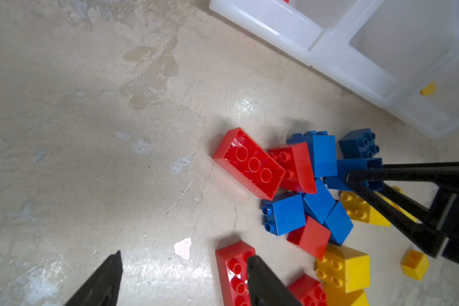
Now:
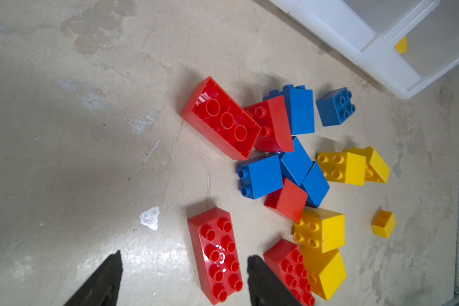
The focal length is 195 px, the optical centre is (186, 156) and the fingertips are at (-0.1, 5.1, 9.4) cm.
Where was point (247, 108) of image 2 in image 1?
[272, 150]
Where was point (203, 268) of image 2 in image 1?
[228, 298]
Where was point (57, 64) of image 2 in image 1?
[116, 119]
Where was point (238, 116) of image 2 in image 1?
[264, 160]
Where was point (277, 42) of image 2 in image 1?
[300, 88]
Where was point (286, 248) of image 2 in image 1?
[309, 284]
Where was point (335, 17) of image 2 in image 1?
[357, 70]
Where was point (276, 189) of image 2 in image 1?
[299, 226]
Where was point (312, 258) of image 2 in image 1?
[336, 298]
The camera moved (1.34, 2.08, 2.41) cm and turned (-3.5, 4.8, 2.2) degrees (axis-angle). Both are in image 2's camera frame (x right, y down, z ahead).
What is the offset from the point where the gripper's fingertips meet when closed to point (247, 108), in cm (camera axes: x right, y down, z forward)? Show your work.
Same point in image 1: (272, 150)
Lens distortion: small, but non-square pixels can throw off triangulation
Depth ~ 18.4 cm
Right of the camera ~ 5.8 cm
Down from the camera ~ -4.3 cm
Offset = (right, down, depth) - fingertips = (5.8, -4.3, 18.4) - (-0.1, 5.1, 9.4) = (5.9, -9.4, 9.0) cm
If I closed now, would that point be between the fingertips? no
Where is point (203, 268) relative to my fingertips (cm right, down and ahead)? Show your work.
Same point in image 1: (228, 298)
Lens distortion: small
Corrected for the turn = (228, 298) rotated by (3.5, -4.8, -2.2) degrees = (215, 277)
Disparity in x = 215 - 203 = 12 px
Pixels from centre = 215 - 186 = 29 px
Depth = (focal length * move right - pixels from centre * move ahead) / disparity = (195 * 1.34 - 29 * 2.41) / 12 = (261.3 - 69.89) / 12 = 191.41 / 12 = 16.0 cm
Right of the camera ~ 1.4 cm
Down from the camera ~ 8.7 cm
Offset = (right, down, depth) - fingertips = (1.4, 8.7, 16.0) - (-0.1, 5.1, 9.4) = (1.5, 3.6, 6.6) cm
If I closed now, would that point be between the fingertips? no
